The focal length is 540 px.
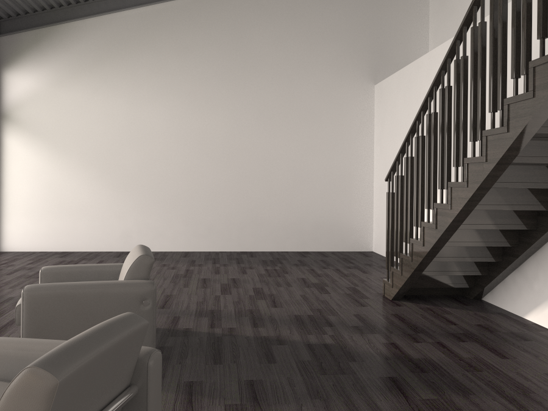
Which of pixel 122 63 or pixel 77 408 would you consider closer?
pixel 77 408

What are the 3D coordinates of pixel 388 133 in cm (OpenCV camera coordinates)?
(190, -120, 892)

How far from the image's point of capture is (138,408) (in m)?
2.12

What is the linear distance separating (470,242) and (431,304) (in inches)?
37.9

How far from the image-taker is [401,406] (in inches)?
118

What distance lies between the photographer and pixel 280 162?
9570mm

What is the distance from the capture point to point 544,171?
13.2ft

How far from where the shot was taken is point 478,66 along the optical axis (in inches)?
149

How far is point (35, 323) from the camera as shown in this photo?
11.2 feet

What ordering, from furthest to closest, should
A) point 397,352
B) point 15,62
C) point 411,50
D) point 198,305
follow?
point 411,50
point 15,62
point 198,305
point 397,352

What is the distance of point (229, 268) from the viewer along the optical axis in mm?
7685

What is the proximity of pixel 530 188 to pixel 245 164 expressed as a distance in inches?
229

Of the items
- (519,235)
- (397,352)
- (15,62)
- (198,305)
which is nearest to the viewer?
(397,352)

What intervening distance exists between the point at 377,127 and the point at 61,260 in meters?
5.68

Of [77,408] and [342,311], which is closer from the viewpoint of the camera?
[77,408]

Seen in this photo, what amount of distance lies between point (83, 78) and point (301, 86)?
3.78 metres

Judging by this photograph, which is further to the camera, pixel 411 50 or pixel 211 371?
pixel 411 50

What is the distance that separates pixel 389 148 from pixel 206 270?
364cm

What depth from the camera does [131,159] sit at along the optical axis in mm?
9292

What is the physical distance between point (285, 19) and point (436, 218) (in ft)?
20.1

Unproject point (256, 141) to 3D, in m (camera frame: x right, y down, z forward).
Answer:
(-0.30, -1.13, 9.51)

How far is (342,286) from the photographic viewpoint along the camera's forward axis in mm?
6435

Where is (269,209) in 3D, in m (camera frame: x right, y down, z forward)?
(-0.09, 0.07, 9.59)
